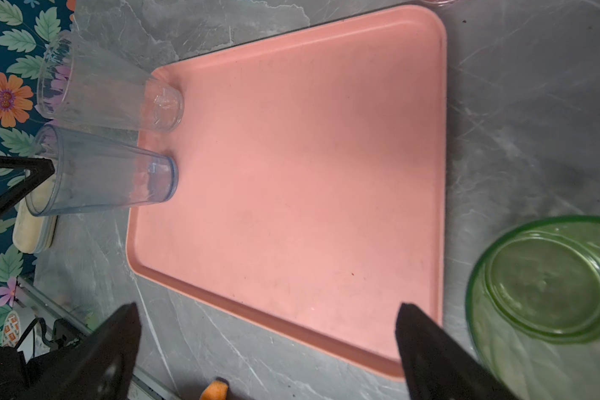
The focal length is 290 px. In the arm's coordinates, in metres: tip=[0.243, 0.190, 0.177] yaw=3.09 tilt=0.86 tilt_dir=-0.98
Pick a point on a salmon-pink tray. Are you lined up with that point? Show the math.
Salmon-pink tray: pixel (296, 234)
Spot straight below the gripper: (380, 261)
Offset right in the image ≈ -0.074 m
Offset up in the image ≈ 0.017 m
Image right, in the arm's axes = (cos(yaw), sin(yaw)) = (cos(3.09), sin(3.09)) = (-0.999, 0.052)
Image up, in the arm's axes = (-sin(yaw), cos(yaw)) = (-0.052, -0.999)
Move = offset right * image right + offset up * image up = -0.074 * (-0.999, 0.052) + 0.017 * (-0.052, -0.999) = (0.073, -0.021) m
Goal = tip + move = (0.243, 0.190) + (0.073, -0.021) = (0.316, 0.169) m
Distance to move = sqrt(0.073^2 + (-0.021)^2) = 0.076 m
Lined up (within 0.02 m)? 0.076 >= 0.02, so no
